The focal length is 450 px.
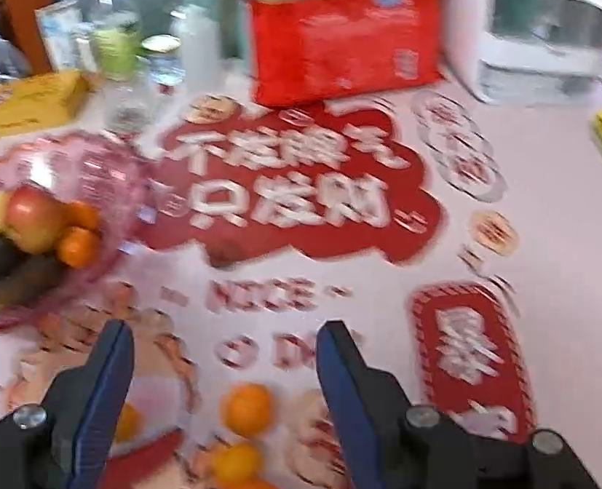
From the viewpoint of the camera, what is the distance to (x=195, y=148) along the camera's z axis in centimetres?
54.0

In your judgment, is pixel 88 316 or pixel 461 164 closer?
pixel 88 316

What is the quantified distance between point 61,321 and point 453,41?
2.107 feet

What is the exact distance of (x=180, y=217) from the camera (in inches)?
18.11

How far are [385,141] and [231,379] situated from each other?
13.73 inches

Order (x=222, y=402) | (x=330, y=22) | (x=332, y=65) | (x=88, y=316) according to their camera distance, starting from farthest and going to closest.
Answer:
1. (x=332, y=65)
2. (x=330, y=22)
3. (x=88, y=316)
4. (x=222, y=402)

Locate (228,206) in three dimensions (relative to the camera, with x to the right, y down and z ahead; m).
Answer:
(-0.077, -0.041, 0.471)

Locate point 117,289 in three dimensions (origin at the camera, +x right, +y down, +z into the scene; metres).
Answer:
(-0.173, 0.045, 0.398)

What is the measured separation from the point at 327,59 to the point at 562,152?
35.2 cm

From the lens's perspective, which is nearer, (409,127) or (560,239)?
(560,239)

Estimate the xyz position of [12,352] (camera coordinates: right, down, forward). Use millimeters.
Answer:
(-264, 107, 345)

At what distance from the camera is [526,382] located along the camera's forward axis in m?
0.334

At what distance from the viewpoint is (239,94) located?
622 mm

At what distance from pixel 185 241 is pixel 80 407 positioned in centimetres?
37.1

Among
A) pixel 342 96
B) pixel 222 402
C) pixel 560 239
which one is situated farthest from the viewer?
pixel 342 96

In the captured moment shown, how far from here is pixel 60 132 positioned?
0.580 metres

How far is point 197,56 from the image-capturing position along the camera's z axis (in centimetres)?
59.6

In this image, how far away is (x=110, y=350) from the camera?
0.099 m

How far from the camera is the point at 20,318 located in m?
0.292

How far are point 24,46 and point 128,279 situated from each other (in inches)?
22.29

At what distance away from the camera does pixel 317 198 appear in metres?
0.477

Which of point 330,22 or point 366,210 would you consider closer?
point 366,210

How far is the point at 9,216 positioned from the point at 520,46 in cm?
64.5
